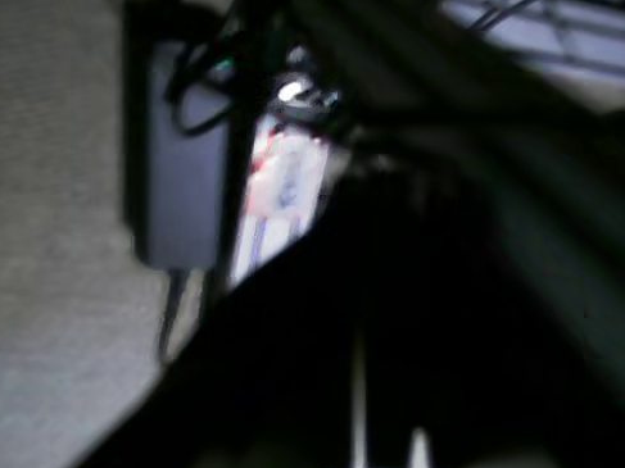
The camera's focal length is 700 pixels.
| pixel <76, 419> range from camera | 815mm. |
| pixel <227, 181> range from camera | 557mm. |
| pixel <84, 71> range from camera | 658mm. |
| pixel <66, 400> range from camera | 800mm. |
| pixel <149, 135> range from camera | 535mm. |
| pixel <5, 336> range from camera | 754mm. |
